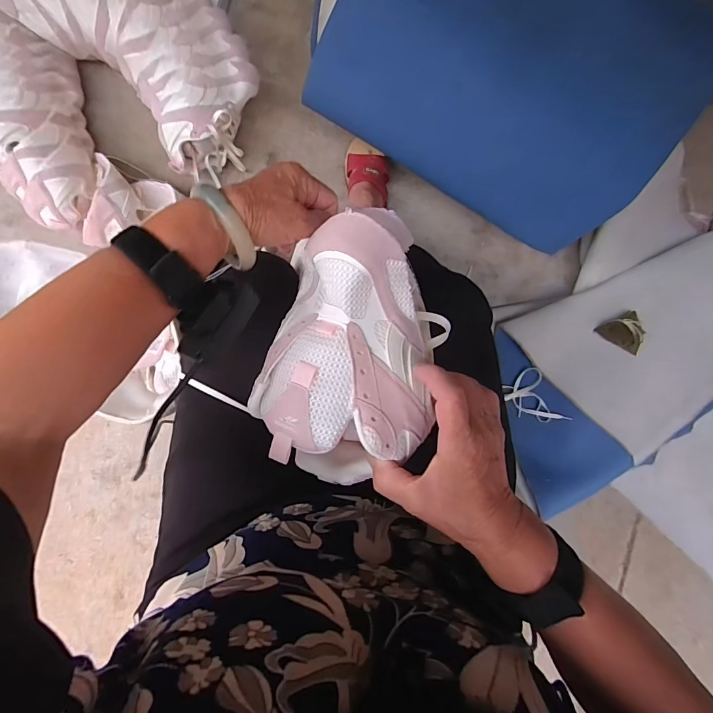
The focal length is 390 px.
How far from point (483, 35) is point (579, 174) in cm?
28.2

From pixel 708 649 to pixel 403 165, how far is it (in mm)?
1244

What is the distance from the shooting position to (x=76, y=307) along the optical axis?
22.2 cm

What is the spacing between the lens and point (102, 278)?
9.07 inches

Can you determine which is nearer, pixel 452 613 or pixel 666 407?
pixel 452 613

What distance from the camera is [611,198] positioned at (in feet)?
1.977

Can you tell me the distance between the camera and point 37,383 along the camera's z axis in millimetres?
204

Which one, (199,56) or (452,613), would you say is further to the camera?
(199,56)

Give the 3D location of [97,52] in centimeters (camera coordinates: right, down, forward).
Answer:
(-46.5, -54.6, 69.7)

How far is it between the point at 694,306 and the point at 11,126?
4.834ft

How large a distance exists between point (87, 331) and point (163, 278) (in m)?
0.053

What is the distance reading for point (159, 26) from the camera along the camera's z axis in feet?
2.146

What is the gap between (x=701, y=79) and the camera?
0.532 meters

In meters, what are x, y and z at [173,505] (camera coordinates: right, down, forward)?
(-0.174, 0.142, 0.369)

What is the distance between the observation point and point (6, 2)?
0.641 m

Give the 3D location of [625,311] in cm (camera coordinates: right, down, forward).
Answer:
(53.9, -9.0, 77.7)

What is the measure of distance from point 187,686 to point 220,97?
0.796m

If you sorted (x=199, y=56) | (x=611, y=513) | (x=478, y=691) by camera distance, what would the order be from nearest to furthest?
(x=478, y=691)
(x=199, y=56)
(x=611, y=513)

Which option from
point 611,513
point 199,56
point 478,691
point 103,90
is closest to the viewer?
point 478,691

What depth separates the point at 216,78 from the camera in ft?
2.179

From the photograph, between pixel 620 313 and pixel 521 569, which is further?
pixel 620 313

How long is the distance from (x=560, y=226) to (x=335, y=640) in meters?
0.705

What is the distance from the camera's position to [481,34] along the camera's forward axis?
64.9cm
